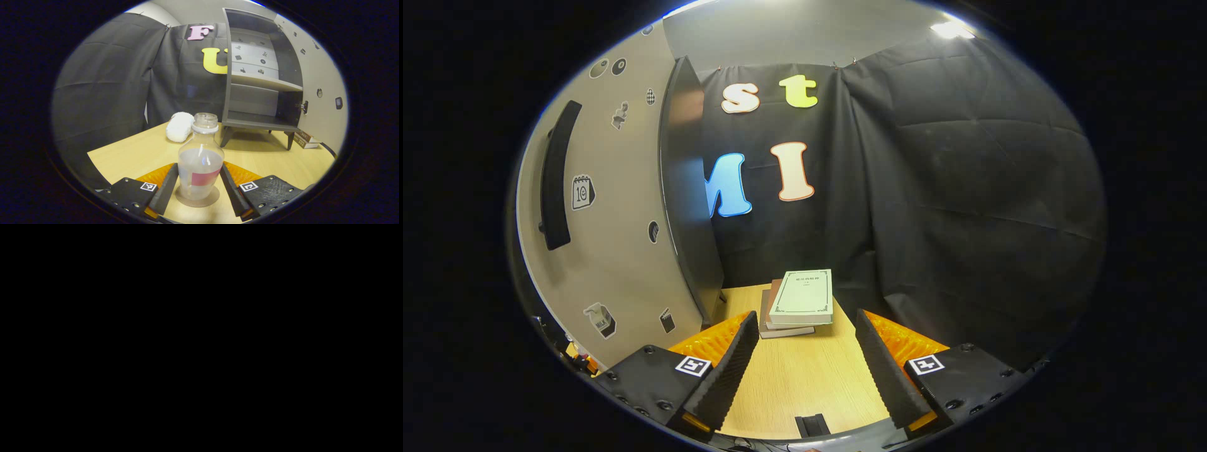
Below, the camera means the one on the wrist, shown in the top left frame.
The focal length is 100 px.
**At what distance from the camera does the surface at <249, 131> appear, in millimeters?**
about 604 millimetres

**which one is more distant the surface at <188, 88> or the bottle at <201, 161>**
the surface at <188, 88>

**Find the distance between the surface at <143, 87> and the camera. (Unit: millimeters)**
about 888 millimetres

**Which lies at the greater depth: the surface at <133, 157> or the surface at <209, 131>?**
the surface at <133, 157>

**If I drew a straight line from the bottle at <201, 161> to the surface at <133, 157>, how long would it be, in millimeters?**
about 329 millimetres

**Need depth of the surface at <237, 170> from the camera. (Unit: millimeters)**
about 103 millimetres

